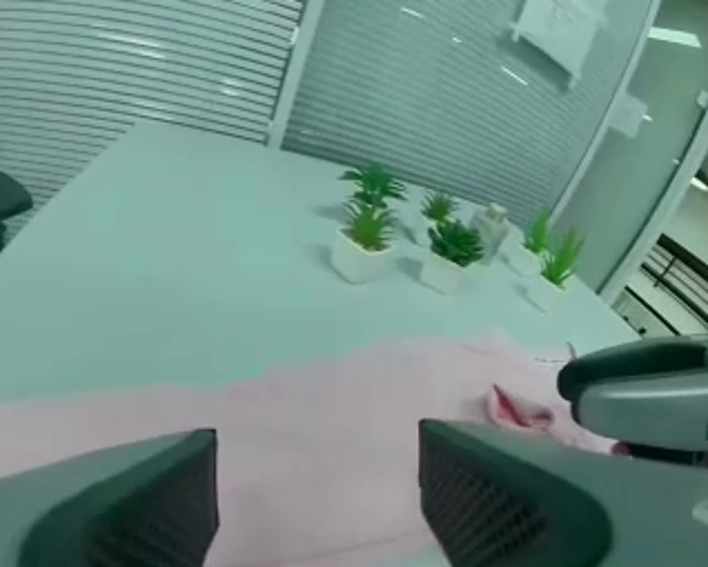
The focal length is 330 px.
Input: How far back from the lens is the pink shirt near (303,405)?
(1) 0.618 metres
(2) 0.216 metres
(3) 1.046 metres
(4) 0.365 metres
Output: (2)
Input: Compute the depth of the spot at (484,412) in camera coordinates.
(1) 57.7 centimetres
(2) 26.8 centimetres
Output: (2)
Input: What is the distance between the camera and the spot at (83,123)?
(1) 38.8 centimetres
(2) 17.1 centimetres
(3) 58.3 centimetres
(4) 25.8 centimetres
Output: (3)
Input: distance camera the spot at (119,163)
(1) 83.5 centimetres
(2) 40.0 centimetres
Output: (2)
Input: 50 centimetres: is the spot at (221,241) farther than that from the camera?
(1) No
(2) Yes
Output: (1)
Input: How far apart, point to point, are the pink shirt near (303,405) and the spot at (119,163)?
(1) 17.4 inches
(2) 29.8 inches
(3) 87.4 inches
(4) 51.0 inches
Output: (1)
